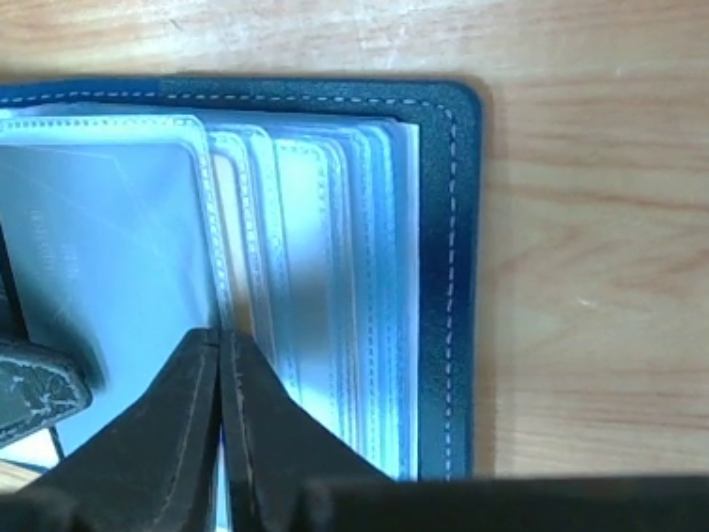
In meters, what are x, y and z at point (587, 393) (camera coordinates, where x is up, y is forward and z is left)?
(-0.021, 0.143, -0.038)

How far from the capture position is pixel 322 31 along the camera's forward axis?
131mm

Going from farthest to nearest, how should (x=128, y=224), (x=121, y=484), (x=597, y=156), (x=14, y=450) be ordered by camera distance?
(x=14, y=450) > (x=128, y=224) > (x=597, y=156) > (x=121, y=484)

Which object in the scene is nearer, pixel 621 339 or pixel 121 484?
pixel 121 484

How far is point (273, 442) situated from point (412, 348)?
56 millimetres

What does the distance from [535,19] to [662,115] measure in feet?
0.072

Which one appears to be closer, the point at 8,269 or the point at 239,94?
the point at 239,94

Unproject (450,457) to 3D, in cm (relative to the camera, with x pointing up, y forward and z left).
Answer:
(-3.5, 15.2, -1.7)

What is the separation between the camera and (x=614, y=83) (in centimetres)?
11.9

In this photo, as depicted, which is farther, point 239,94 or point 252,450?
point 239,94

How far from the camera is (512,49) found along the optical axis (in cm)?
12.2

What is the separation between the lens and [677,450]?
14.2 cm

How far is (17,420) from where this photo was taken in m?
0.160

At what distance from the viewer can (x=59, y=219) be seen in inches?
6.06

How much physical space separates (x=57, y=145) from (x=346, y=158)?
0.058 metres

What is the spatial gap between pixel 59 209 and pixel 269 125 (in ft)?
0.162

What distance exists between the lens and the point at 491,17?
121 mm

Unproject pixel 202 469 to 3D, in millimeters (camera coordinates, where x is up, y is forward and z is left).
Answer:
(-22, 86, 17)

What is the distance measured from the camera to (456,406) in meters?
0.147

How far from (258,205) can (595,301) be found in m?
0.057

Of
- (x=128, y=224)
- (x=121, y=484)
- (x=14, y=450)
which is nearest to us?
(x=121, y=484)

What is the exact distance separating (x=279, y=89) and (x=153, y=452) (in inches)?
2.87

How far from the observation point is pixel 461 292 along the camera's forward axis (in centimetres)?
13.8
